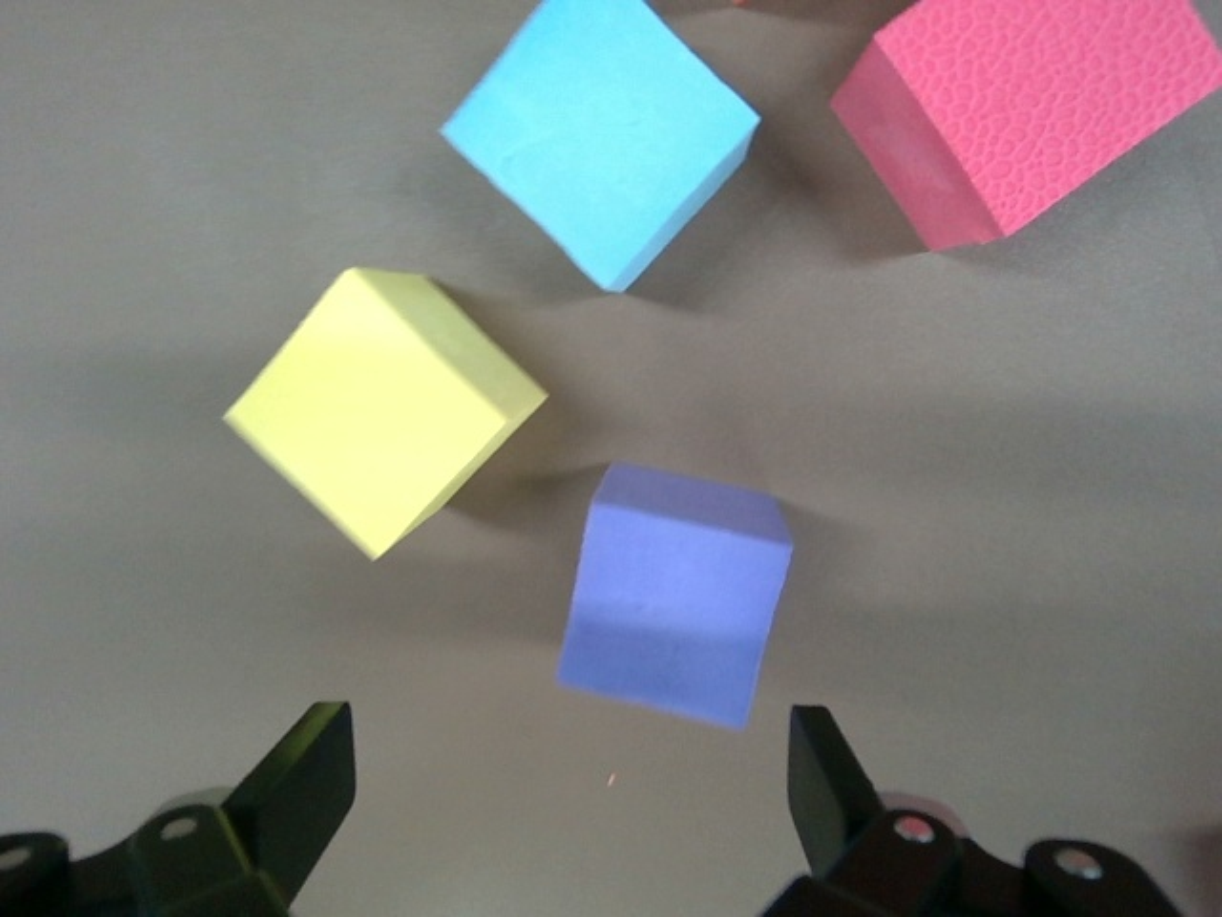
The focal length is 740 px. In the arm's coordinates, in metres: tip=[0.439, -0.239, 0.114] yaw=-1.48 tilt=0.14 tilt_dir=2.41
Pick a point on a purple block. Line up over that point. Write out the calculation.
Purple block: pixel (676, 593)
Going straight down, the gripper lands at: (602, 637)
Offset right in the picture ≈ 0.021 m
Offset up in the picture ≈ 0.014 m
Picture right, in the arm's axes = (cos(yaw), sin(yaw)) = (cos(-1.48), sin(-1.48)) = (0.091, -0.996)
Picture up, in the arm's axes = (-sin(yaw), cos(yaw)) = (0.996, 0.091)
Move = offset right × picture right + offset up × picture up = 0.021 × (0.091, -0.996) + 0.014 × (0.996, 0.091) = (0.016, -0.020) m
New position = tip + move = (0.439, -0.239) + (0.016, -0.020) = (0.455, -0.259) m
Length of the move = √(0.016² + (-0.020)²) = 0.026 m
Lined up before the move (within 0.02 m)? 0.026 ≥ 0.02, so no
